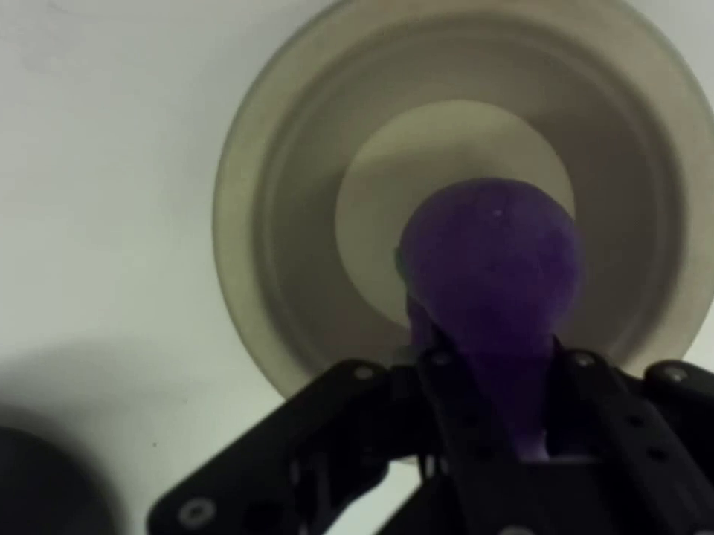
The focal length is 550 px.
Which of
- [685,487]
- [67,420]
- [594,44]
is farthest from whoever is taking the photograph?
[67,420]

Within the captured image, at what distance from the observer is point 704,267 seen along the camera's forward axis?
171 mm

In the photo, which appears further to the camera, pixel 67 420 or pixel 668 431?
pixel 67 420

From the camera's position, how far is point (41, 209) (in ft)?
0.733

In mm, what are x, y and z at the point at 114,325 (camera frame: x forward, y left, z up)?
(232, 101, -24)

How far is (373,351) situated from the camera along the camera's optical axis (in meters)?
0.208

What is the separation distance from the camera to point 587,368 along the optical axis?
12.2 centimetres

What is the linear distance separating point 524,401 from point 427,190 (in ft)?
0.311

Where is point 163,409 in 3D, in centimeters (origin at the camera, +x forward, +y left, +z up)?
(23.9, 8.3, -6.2)

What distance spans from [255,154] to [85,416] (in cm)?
14.8

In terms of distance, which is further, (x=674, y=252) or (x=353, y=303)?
(x=353, y=303)

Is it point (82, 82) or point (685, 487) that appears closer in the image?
point (685, 487)

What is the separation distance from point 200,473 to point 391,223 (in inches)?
5.20

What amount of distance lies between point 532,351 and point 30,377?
217 mm

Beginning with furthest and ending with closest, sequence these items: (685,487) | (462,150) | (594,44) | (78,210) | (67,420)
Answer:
(67,420) → (78,210) → (462,150) → (594,44) → (685,487)

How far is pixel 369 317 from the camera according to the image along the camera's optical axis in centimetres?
21.4

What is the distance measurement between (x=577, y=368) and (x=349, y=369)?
52 millimetres

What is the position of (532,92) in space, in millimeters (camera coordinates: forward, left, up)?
(184, -60, 60)

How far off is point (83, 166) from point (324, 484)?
0.171 metres

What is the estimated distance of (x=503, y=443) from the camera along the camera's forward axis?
0.298 ft

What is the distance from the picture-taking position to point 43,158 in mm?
219

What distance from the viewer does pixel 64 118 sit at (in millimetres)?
214

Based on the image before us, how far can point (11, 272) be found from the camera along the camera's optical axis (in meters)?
0.232
